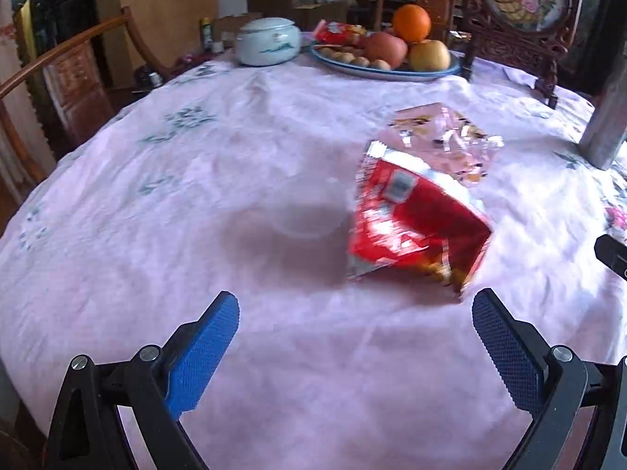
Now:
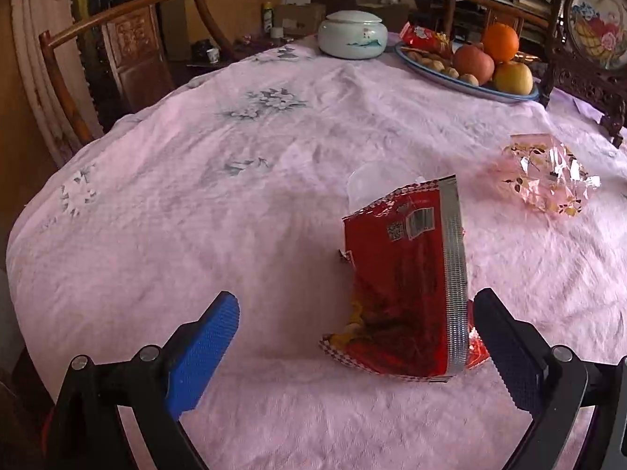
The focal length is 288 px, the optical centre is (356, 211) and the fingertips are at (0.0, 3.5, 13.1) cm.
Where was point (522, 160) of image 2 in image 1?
[402, 133]
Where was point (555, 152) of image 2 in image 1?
[442, 118]
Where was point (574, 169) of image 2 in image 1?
[465, 132]
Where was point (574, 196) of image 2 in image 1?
[471, 160]
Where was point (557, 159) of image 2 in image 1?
[443, 125]
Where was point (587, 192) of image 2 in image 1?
[487, 153]
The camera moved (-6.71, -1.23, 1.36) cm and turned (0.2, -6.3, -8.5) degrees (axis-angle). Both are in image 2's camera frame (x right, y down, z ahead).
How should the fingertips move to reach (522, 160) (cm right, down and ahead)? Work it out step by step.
In image 1: (402, 133)
Lens distortion: too large to triangulate
Estimated depth ≈ 21.0 cm
Right of the camera ≈ 13.9 cm
Down from the camera ≈ -4.3 cm
From the fingertips = (right, down, depth) − fingertips = (13.9, -4.3, 21.0) − (0.0, 3.5, 13.1) = (13.9, -7.8, 7.9) cm
Between the fingers? no
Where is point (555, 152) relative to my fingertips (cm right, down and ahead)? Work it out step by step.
In image 1: (442, 118)
Lens distortion: too large to triangulate
Estimated depth ≈ 20.6 cm
Right of the camera ≈ 17.6 cm
Down from the camera ≈ -5.3 cm
From the fingertips = (right, down, depth) − fingertips = (17.6, -5.3, 20.6) − (0.0, 3.5, 13.1) = (17.6, -8.8, 7.5) cm
Between the fingers? no
